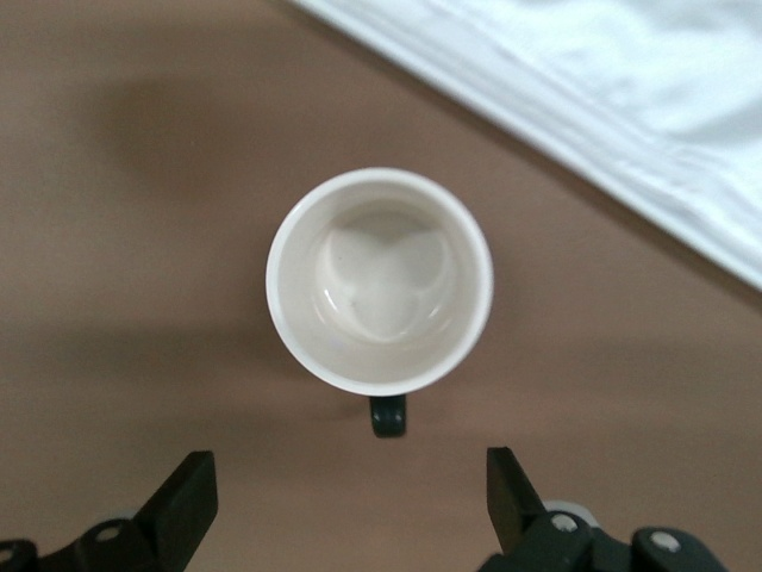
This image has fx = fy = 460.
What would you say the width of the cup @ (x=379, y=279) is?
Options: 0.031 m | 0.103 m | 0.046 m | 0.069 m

0.103 m

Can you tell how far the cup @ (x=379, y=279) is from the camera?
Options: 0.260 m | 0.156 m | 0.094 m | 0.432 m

0.260 m

